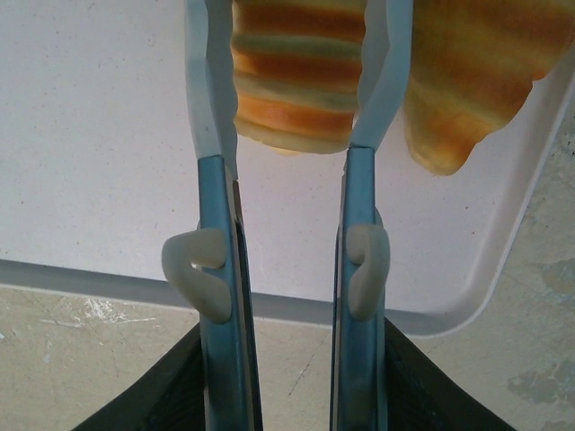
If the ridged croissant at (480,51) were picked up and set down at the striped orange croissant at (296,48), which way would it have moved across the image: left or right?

Left

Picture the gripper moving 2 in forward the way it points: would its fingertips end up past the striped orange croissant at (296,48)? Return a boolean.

False

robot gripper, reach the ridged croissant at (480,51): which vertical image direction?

Up

